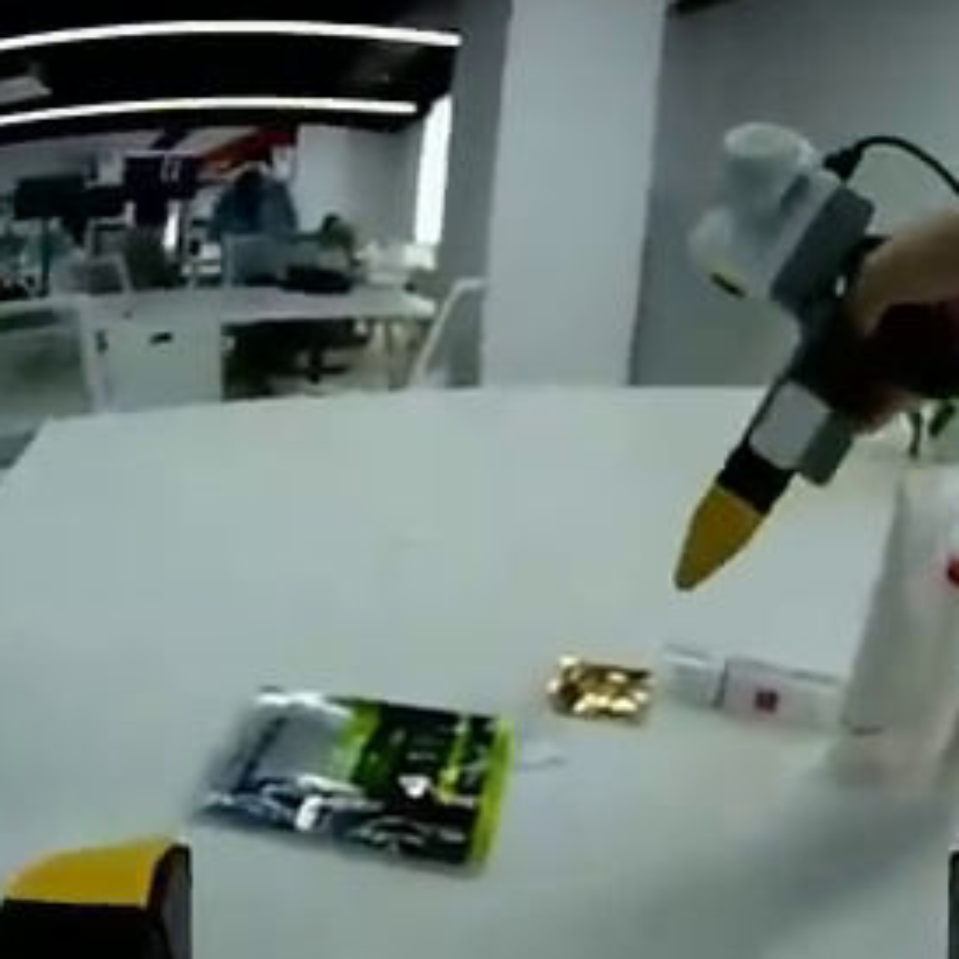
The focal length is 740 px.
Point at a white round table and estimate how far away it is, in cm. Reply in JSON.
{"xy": [488, 509], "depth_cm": 75.2}
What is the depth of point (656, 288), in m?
3.955
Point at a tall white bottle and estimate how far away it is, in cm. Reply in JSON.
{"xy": [897, 617], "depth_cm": 36.2}
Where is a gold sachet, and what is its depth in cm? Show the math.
Position in the image: (596, 691)
Opposite edges: (547, 684), (652, 696)
Apparent span = √((652 - 547)² + (696 - 684)²) = 106 px
Real span ≈ 6.8 cm
Depth = focal length × real span / apparent span = 740 × 6.8 / 106 = 47.5 cm
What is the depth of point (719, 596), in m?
0.612
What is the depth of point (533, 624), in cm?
54.3
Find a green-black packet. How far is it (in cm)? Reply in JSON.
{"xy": [369, 775], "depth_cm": 36.8}
